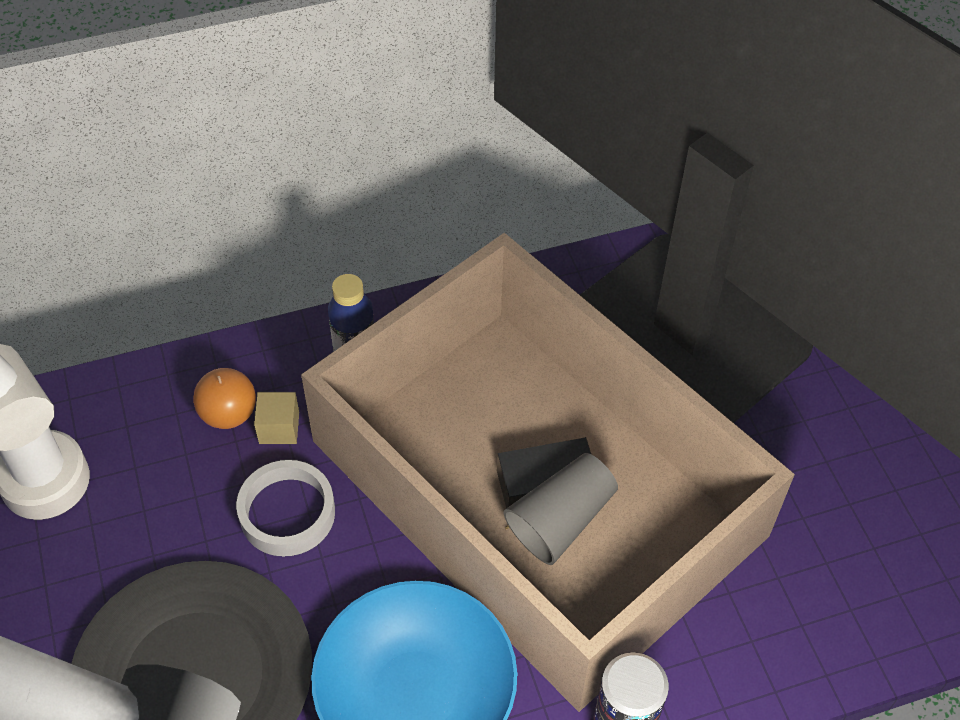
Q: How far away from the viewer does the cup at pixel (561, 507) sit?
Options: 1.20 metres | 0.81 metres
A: 1.20 metres
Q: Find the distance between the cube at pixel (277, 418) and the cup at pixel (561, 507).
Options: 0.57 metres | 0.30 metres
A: 0.30 metres
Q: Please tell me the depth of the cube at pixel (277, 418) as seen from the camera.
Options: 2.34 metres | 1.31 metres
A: 1.31 metres
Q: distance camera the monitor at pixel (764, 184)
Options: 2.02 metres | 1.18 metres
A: 1.18 metres
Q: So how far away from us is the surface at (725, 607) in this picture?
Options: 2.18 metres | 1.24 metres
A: 1.24 metres
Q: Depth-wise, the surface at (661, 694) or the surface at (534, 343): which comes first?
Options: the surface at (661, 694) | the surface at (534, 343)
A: the surface at (661, 694)
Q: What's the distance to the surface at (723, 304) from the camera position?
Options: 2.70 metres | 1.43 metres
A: 1.43 metres
